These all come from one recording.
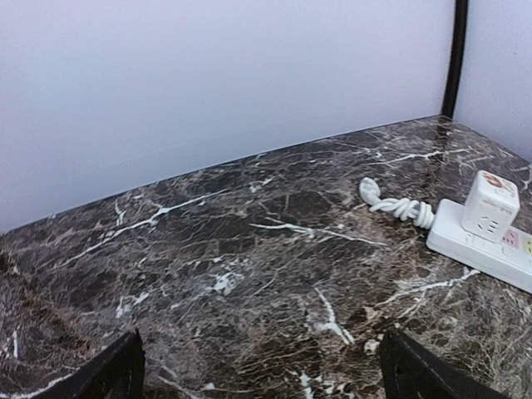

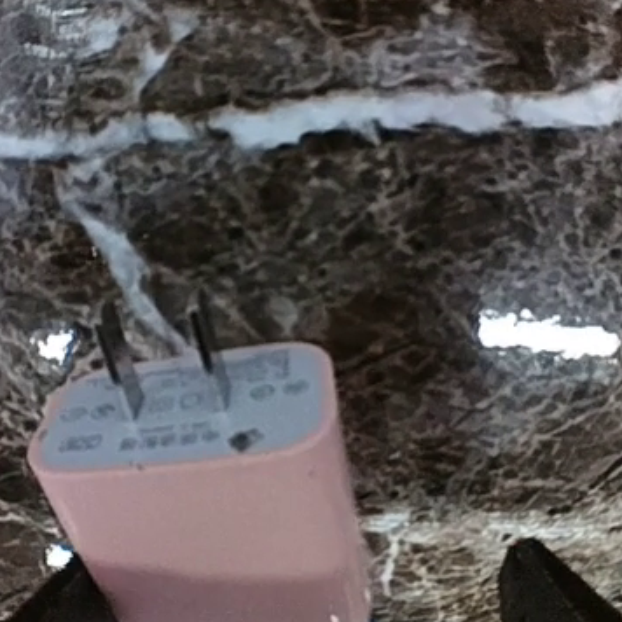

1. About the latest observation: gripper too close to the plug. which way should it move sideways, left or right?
Right.
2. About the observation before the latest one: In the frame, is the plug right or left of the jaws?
Right.
